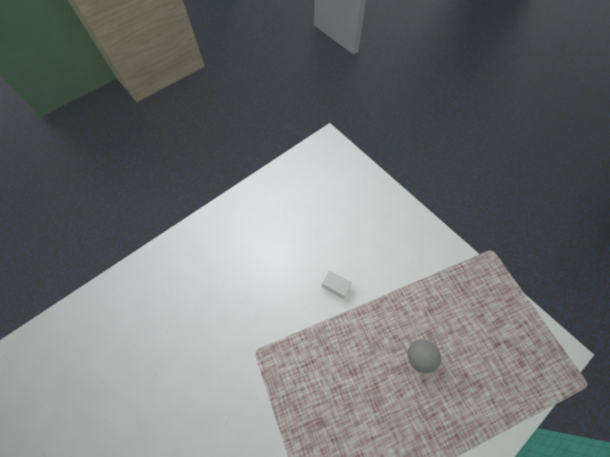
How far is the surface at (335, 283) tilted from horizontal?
About 1°.
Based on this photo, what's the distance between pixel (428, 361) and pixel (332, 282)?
About 25.5 cm.
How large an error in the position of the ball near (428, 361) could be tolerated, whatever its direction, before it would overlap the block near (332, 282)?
About 17.2 cm.
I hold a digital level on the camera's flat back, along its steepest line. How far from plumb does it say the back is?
About 65°.
